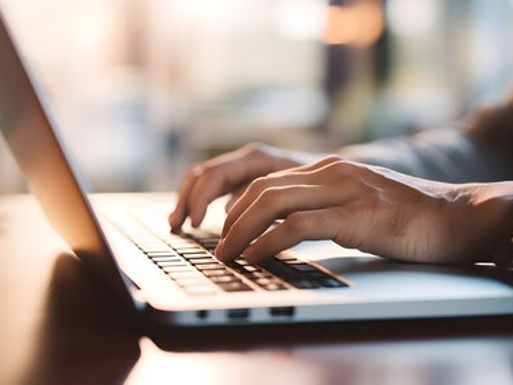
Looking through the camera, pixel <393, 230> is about 77 centimetres away.
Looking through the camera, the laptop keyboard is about 72 centimetres away.
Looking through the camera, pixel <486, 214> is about 78 centimetres away.
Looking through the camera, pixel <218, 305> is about 65 centimetres away.
